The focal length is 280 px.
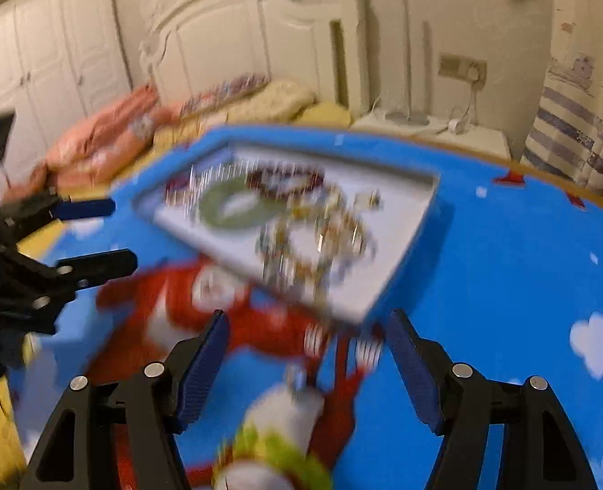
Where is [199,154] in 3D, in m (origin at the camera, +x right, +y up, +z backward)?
(-0.137, 0.120, -0.343)

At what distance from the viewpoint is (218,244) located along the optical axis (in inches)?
9.69

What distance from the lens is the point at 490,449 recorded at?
9.3 centimetres

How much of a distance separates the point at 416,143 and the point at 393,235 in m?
0.20

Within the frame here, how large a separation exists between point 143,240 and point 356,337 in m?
0.24

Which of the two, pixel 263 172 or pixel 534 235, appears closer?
pixel 534 235

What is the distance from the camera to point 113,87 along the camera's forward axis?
5.244 ft

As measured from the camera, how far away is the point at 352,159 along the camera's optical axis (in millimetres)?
280

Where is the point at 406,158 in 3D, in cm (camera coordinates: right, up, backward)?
(12.8, 10.6, -31.4)

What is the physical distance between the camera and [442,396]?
2.46 inches

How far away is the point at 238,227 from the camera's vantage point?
25.0 cm

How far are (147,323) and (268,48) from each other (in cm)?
121.3

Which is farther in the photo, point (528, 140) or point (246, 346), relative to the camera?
point (528, 140)

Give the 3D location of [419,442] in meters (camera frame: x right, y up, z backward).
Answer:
(0.061, -0.103, -0.110)

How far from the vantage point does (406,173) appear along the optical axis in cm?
25.1

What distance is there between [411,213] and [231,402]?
210mm

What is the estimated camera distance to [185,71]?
4.282 ft

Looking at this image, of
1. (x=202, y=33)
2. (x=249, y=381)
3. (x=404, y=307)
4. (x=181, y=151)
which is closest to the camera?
(x=249, y=381)

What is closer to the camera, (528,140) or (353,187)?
(353,187)

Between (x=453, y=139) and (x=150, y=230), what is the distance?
0.80 m

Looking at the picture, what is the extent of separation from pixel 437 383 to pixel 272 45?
128.2 cm

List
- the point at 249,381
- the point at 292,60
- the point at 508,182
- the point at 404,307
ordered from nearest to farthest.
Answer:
the point at 249,381
the point at 404,307
the point at 508,182
the point at 292,60

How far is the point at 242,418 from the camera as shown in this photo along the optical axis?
0.441 ft
